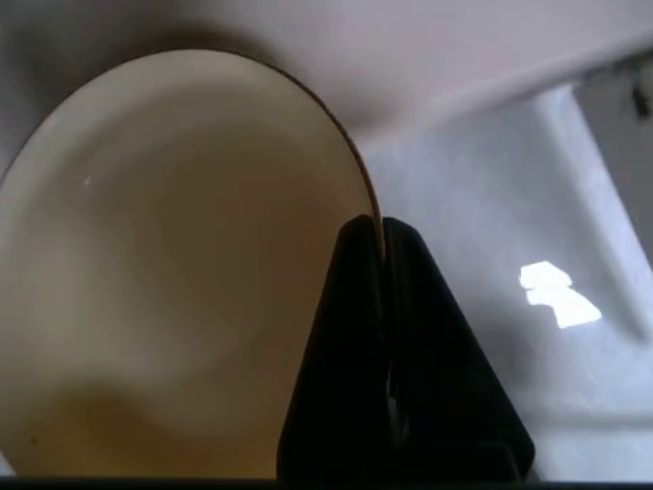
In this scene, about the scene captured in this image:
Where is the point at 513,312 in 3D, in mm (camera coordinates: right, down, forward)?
(261, 94, 609)

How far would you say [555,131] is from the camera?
1.801 feet

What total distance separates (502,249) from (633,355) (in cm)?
23.8

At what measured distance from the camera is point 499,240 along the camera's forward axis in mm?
590

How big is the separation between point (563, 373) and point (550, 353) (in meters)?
0.038

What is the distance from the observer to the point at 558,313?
599mm

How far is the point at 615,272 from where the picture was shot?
57.4 centimetres

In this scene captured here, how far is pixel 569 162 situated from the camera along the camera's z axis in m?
0.553

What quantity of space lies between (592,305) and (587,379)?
111 mm

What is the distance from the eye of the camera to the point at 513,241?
0.588m

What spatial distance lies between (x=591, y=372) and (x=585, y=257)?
0.169 m

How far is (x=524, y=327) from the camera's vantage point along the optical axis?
0.612m

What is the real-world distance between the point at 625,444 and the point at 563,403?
112 millimetres

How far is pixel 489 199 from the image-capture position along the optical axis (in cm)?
58.1

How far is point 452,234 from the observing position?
600 mm

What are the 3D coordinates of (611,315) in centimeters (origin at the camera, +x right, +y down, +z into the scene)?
(38.9, 9.5, 58.9)

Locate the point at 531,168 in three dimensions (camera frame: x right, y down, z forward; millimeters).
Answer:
(265, -99, 564)

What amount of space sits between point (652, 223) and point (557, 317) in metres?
0.212
